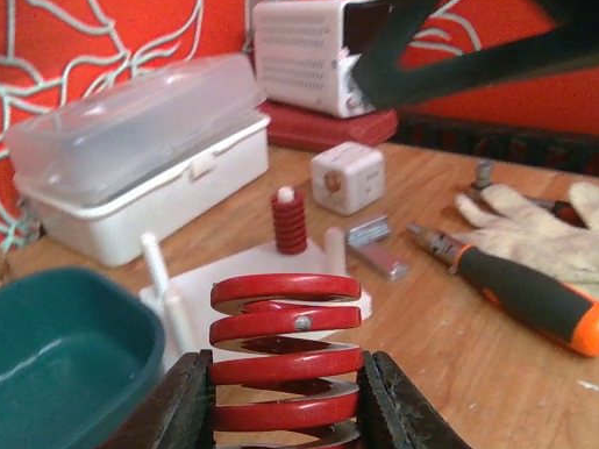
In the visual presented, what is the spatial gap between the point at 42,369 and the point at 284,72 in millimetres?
494

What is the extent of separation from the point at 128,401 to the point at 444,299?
24.5 cm

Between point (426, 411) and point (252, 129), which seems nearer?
point (426, 411)

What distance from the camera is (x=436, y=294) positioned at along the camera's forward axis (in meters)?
0.372

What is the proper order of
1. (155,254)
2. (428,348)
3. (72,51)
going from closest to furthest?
(428,348) → (155,254) → (72,51)

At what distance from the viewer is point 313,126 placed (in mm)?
611

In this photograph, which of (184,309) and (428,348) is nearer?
(184,309)

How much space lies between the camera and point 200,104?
1.565 feet

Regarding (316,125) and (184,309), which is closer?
(184,309)

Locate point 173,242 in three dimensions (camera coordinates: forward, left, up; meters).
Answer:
(0.475, 0.133, -0.019)

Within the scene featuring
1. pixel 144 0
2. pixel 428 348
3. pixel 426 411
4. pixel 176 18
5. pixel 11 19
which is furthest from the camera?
pixel 176 18

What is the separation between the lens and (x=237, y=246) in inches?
18.02

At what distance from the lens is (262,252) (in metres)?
0.417

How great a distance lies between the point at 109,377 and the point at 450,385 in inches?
9.28

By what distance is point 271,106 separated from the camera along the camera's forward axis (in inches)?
27.62

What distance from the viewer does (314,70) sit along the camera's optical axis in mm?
605

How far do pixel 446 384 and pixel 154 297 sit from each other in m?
0.232

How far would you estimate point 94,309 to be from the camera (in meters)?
0.339

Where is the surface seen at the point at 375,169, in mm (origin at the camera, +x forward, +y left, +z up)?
(478, -79, 58)

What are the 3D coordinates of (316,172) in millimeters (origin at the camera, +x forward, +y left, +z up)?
(486, -18, 55)

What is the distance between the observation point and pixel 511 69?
12.3 cm

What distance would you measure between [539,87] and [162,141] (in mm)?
468

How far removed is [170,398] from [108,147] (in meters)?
0.376
